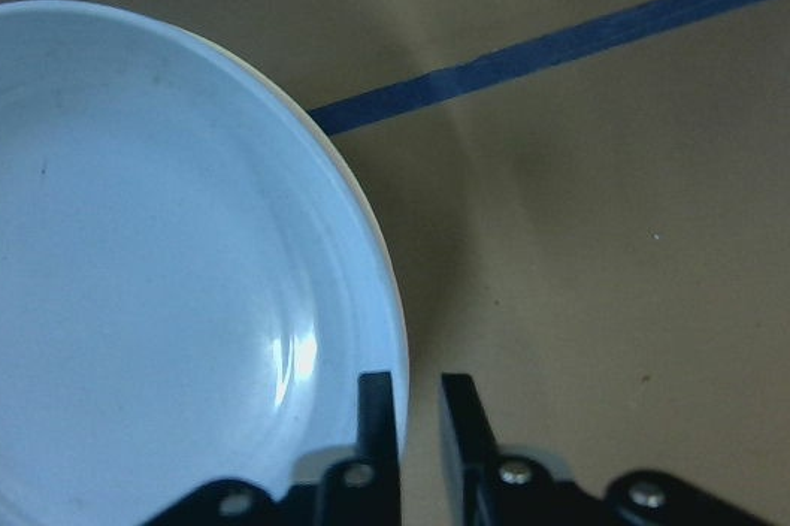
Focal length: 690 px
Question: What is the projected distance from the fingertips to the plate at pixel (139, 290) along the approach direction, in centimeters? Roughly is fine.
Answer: About 6 cm

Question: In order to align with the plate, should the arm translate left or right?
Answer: Left

